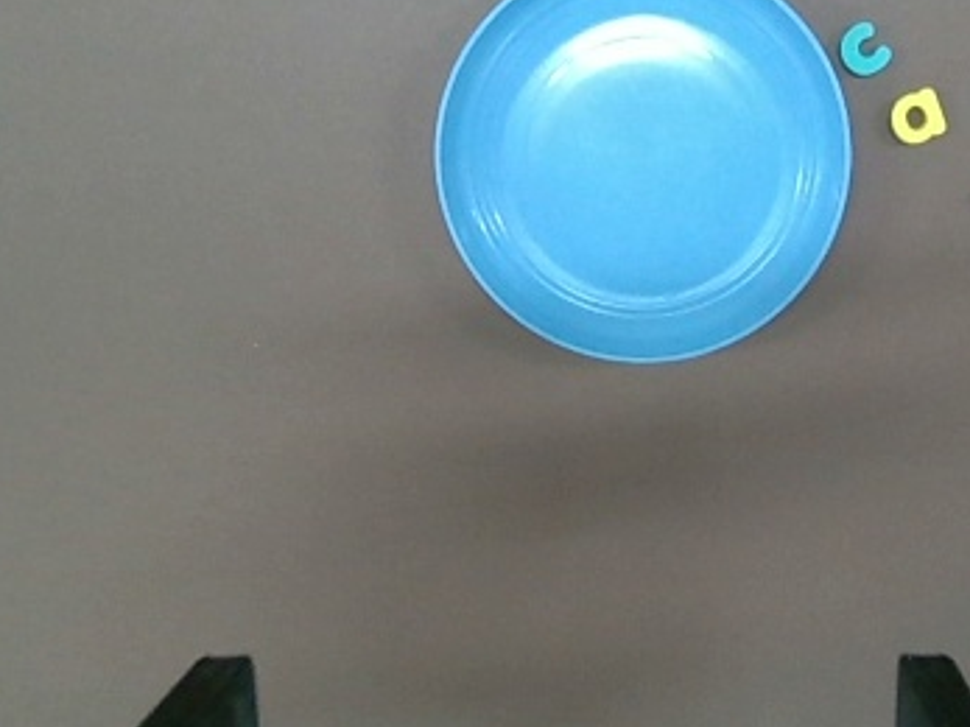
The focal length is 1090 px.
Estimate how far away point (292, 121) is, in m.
0.534
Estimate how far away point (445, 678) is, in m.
0.589
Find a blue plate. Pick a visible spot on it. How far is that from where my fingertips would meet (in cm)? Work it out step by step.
Where the fingertips would meet: pixel (580, 679), depth: about 16.4 cm
Blue plate: pixel (644, 132), depth: about 53.3 cm
Forward = object depth - fingertip depth = 53.3 - 16.4 = 36.9 cm
Right of the fingertips: about 0.8 cm
Down from the fingertips: about -12.9 cm
Straight-line distance = sqrt(forward^2 + right^2 + down^2) = sqrt(36.9^2 + 0.8^2 + (-12.9)^2) = 39.1 cm
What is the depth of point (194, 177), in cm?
53.8
